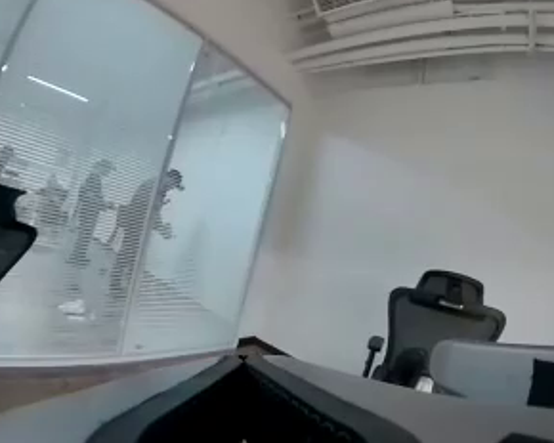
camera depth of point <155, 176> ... 1.7 m
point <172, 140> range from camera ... 1.8 m
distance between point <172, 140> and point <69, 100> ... 0.7 m
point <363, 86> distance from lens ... 2.6 m
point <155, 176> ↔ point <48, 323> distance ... 1.1 m
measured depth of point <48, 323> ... 1.3 m
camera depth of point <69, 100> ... 1.2 m
